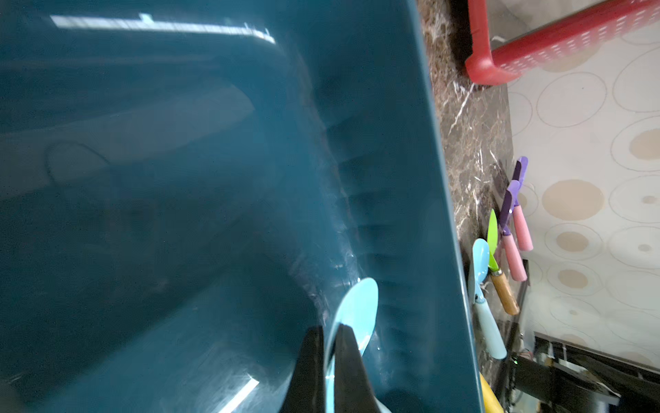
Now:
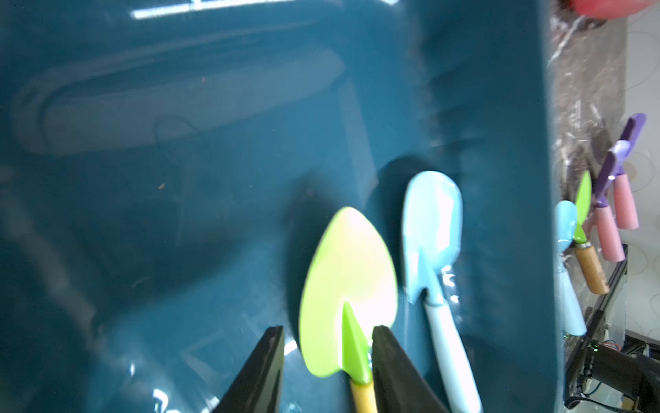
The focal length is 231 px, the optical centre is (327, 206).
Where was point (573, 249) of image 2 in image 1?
[490, 276]
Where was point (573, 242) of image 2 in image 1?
[489, 270]
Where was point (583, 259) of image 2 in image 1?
[498, 284]
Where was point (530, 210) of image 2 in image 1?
[444, 279]
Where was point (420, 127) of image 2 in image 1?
[338, 194]
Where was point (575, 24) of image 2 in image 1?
[471, 88]
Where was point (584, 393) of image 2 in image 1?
[511, 404]
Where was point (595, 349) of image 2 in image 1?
[515, 361]
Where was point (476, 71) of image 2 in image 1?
[383, 146]
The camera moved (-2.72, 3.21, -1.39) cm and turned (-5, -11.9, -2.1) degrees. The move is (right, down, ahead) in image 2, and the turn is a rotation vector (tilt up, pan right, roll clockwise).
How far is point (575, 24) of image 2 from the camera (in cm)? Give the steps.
In image 1: (471, 88)
Lens distortion: small, but non-square pixels can throw off triangulation
Depth by eye ≈ 30.1 cm
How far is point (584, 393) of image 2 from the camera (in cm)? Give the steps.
In image 1: (511, 404)
Lens distortion: small, but non-square pixels can throw off triangulation
Depth by eye ≈ 44.7 cm
